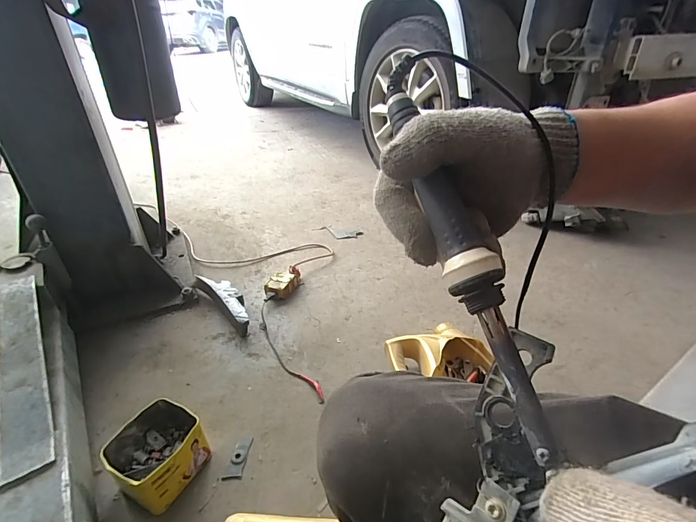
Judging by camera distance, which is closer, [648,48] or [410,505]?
[410,505]

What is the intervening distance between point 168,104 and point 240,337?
63.9 cm

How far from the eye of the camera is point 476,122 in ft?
0.646

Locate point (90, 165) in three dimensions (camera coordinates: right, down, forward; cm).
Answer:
(-63.7, -23.5, 92.1)

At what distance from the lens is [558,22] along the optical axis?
49.40 inches

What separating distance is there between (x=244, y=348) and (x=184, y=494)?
0.341 metres

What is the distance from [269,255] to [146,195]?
913 mm

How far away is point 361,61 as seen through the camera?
174.6cm

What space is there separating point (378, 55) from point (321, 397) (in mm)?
1444

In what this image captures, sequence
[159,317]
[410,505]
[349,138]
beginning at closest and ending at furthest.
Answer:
[410,505]
[159,317]
[349,138]

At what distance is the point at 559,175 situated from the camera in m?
0.243

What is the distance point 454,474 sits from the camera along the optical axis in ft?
0.767

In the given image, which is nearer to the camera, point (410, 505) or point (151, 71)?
point (410, 505)

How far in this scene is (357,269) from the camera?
1.194 m

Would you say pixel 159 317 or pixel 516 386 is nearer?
pixel 516 386

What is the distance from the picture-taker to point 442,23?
4.473 feet

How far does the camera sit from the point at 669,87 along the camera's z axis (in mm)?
1304

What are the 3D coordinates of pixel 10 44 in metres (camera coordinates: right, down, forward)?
(-0.682, -0.438, 0.754)

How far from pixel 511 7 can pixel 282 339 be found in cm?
134.9

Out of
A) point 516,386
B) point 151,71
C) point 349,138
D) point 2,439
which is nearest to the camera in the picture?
point 516,386

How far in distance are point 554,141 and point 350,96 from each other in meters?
1.924

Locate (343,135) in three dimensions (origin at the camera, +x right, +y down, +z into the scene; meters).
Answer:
(-0.036, -0.905, 2.696)

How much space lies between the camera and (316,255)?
4.166 feet
